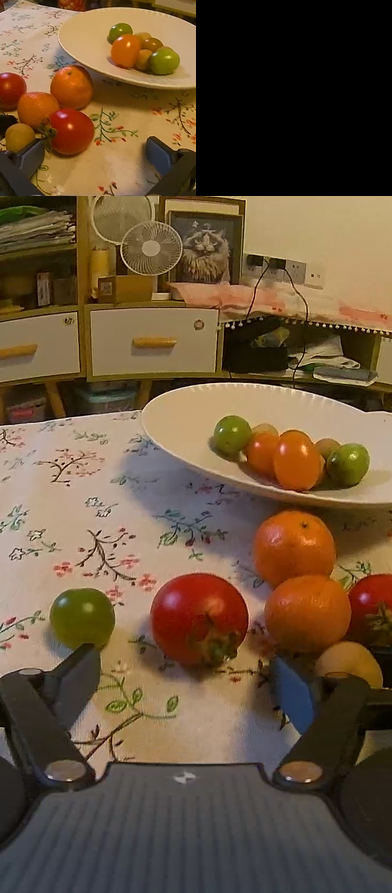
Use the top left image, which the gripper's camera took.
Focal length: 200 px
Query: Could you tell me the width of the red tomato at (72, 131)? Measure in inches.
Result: 1.1in
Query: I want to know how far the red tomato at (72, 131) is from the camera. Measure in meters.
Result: 0.139m
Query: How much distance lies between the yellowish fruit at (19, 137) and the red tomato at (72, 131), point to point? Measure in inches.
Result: 1.5in
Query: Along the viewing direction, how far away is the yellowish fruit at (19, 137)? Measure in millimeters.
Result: 136mm
